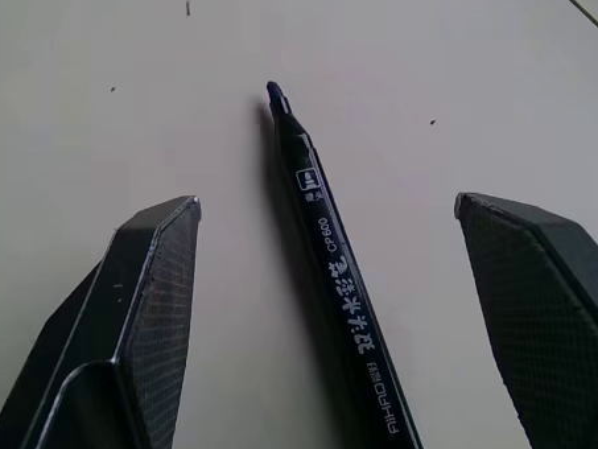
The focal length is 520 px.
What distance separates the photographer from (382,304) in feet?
0.418

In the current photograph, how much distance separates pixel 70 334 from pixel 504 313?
0.064 meters

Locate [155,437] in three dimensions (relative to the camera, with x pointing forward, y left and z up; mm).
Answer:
(68, 19, -28)

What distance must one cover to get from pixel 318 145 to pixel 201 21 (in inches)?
2.12

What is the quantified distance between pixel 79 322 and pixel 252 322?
62mm

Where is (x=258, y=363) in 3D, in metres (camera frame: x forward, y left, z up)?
(0.117, 0.009, -0.031)

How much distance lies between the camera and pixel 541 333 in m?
0.075

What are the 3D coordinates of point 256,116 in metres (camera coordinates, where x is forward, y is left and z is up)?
(0.143, 0.012, 0.030)

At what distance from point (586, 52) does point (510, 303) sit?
5.22 inches

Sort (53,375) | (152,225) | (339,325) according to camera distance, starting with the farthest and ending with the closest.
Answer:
(339,325) → (152,225) → (53,375)

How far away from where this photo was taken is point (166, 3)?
0.502 feet

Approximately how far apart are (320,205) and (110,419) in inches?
2.97

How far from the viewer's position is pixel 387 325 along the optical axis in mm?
126

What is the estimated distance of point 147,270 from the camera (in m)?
0.069

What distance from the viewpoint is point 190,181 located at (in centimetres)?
13.2

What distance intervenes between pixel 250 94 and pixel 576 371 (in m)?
0.106

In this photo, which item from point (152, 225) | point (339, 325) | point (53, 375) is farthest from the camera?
point (339, 325)

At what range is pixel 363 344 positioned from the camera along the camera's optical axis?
0.116 meters

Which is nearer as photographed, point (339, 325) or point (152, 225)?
point (152, 225)

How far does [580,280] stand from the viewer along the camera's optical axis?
0.069 meters

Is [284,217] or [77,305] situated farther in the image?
[284,217]

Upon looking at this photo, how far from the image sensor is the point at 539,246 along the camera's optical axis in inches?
2.95

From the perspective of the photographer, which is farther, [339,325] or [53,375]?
[339,325]
